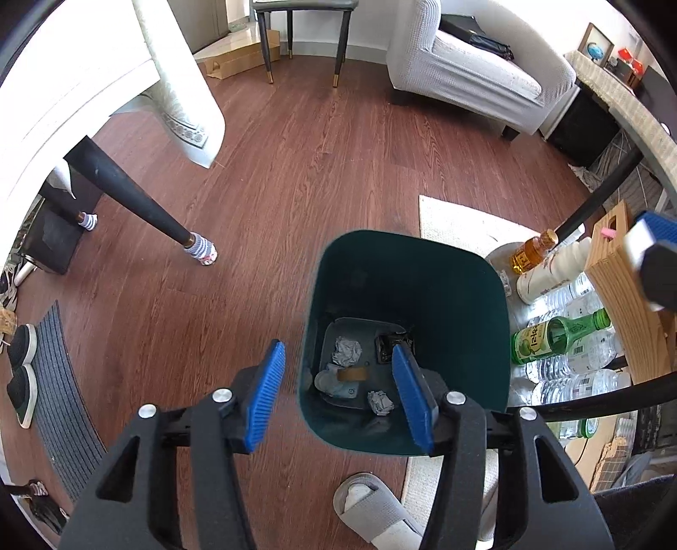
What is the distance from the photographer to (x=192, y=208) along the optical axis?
60.8 cm

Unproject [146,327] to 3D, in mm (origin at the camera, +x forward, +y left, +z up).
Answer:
(477, 438, -108)

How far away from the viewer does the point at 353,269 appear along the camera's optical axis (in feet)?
1.12

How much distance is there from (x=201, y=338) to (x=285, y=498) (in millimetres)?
379

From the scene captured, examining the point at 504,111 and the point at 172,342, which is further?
the point at 504,111

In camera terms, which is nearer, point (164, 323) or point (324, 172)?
point (164, 323)

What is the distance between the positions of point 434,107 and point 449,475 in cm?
126.2

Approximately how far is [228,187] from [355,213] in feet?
1.16

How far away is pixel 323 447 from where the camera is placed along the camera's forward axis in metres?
0.42

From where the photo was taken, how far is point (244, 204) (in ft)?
2.04

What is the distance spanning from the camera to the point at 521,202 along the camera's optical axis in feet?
2.40

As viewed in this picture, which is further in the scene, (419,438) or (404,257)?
(404,257)

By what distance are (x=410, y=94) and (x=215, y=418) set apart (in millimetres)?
1299

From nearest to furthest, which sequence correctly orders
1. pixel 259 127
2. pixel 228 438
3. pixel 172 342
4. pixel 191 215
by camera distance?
pixel 228 438 → pixel 172 342 → pixel 191 215 → pixel 259 127

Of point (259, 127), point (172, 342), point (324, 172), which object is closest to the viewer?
point (172, 342)

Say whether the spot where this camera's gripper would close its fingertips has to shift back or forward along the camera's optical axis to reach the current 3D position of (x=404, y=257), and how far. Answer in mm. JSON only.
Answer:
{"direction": "forward", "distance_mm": 176}

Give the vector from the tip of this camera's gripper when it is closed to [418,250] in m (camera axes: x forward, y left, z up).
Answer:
(0.160, -0.096, 0.069)

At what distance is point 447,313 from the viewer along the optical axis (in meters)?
0.37

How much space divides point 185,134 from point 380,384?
0.52 meters

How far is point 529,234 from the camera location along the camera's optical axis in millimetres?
673

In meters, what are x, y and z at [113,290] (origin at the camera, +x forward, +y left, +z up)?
(0.498, 0.587, -0.027)

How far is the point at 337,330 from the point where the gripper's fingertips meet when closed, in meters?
0.38

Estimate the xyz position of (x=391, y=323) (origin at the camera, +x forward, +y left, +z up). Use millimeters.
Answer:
(516, -113, -88)

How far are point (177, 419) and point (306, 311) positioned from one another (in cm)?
46.4

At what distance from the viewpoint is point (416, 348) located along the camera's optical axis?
48.8cm

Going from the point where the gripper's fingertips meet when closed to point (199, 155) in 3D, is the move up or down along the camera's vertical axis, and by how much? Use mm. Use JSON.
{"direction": "up", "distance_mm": 195}

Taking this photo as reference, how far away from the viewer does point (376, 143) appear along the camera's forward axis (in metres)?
0.75
